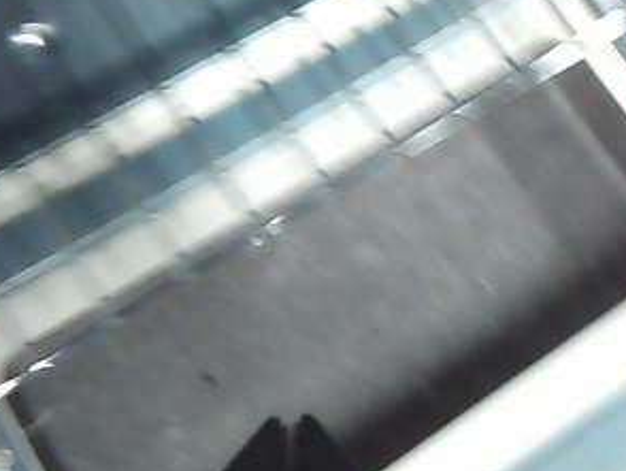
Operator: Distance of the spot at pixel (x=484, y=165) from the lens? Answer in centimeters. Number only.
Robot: 36.7
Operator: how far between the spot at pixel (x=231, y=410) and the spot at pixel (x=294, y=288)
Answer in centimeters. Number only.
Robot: 4.8
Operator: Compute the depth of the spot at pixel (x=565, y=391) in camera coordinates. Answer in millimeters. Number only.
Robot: 306
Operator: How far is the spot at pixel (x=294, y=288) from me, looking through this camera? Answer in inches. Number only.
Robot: 13.5
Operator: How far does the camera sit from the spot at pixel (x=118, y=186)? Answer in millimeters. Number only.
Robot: 310
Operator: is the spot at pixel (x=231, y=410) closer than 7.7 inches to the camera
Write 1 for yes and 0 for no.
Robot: 0
